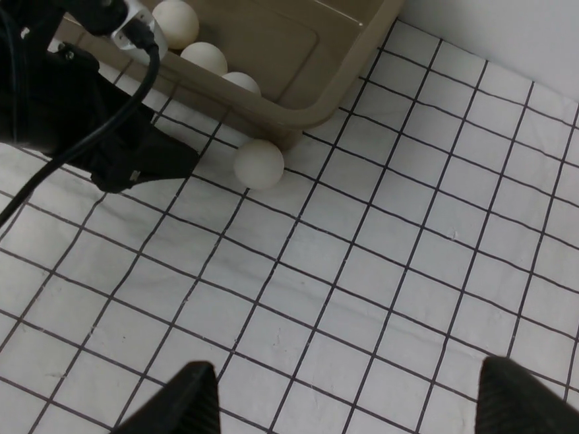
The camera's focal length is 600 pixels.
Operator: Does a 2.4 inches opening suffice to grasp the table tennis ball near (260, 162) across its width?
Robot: yes
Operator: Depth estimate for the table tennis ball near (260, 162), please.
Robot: Around 485 millimetres.
